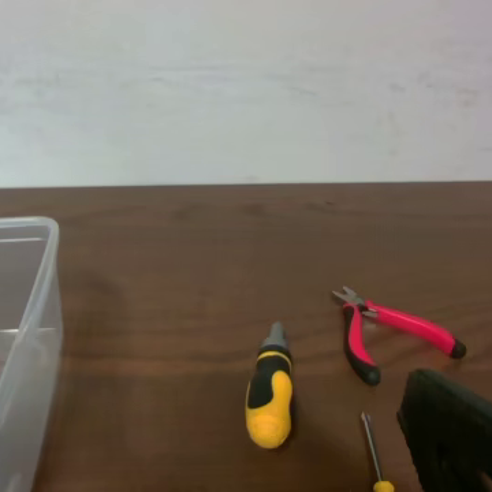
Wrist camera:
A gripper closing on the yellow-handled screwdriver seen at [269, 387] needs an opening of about 2.6 cm.
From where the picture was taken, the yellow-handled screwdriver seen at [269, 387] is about 27.3 cm away.
